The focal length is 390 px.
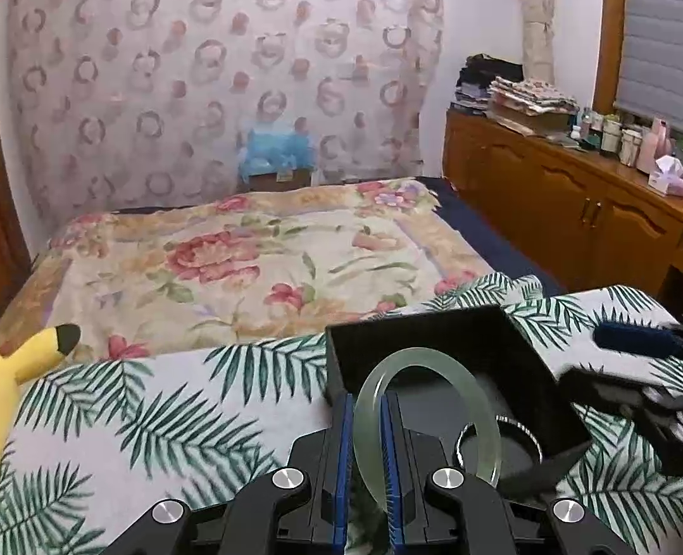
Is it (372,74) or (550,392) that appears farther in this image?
(372,74)

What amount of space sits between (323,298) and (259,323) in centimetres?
15.9

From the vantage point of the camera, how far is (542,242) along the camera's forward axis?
1539 mm

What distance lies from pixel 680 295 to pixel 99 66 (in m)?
2.659

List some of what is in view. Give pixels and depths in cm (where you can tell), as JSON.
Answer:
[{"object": "box", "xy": [495, 357], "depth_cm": 26.5}, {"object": "bangle", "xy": [425, 426]}]

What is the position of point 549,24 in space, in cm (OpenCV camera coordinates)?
(107.1, -139.3, 154.8)

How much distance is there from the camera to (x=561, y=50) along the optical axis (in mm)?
1586

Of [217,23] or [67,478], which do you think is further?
[217,23]

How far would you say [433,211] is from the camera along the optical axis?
1.300 metres

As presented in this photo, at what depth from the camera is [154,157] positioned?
176.4cm

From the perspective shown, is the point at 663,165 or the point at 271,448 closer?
the point at 271,448

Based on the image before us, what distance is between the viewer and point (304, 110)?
1899 mm

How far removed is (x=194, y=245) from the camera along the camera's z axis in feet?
3.567

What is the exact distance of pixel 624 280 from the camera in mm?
1125

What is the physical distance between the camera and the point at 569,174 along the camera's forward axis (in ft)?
4.344

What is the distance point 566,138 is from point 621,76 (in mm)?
513

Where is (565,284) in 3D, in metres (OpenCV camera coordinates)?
(0.932, 0.016, 1.438)

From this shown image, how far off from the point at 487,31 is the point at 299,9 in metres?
1.075
